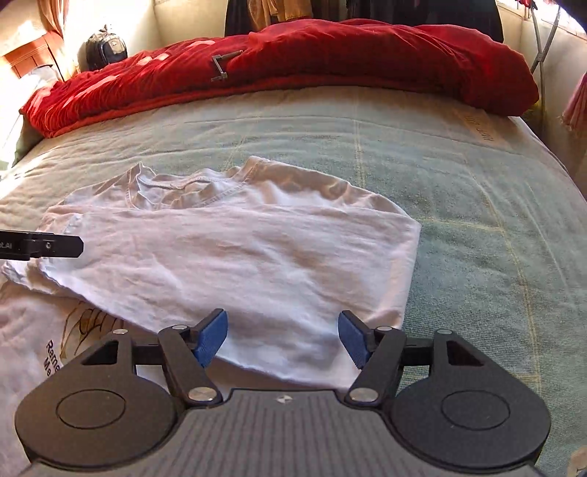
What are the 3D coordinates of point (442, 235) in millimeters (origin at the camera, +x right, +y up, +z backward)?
(146, 16, -220)

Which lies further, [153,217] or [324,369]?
[153,217]

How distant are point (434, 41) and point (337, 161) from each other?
0.454 metres

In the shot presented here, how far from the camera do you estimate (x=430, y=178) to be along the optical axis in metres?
0.270

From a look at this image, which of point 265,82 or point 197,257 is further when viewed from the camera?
point 265,82

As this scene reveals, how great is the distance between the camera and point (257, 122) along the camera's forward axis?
39.9 centimetres

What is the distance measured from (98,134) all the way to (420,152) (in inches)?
29.03

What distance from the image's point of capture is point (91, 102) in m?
0.617

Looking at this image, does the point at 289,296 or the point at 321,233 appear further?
the point at 321,233

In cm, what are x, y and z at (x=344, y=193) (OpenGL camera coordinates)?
(5.7, 5.5, -24.9)

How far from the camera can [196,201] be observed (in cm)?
26.8

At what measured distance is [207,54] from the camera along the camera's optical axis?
558mm

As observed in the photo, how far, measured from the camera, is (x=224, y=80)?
1.729ft

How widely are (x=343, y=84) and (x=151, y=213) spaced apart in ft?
1.544

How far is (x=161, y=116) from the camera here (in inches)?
20.28

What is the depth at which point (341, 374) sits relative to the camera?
14.2 centimetres

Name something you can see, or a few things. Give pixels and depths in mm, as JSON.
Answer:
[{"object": "T-shirt", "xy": [239, 257], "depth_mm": 203}, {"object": "dark bag", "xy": [105, 50], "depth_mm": 1099}]

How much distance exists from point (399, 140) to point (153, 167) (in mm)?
350
